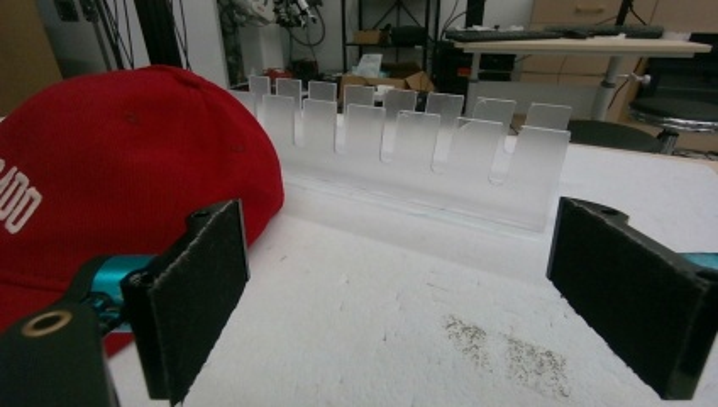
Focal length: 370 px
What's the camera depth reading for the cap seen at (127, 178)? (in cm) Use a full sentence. The estimated depth of the cap seen at (127, 178) from the camera is 17.5 centimeters.
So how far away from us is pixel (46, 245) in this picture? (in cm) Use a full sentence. The camera sees pixel (46, 245) at a depth of 16.3 centimeters.
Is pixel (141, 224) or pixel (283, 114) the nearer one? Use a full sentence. The nearer to the camera, of pixel (141, 224) and pixel (283, 114), is pixel (141, 224).
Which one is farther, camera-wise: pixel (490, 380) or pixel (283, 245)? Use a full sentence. Comparing pixel (283, 245) and pixel (490, 380), the more distant object is pixel (283, 245).
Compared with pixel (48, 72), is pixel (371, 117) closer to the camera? yes
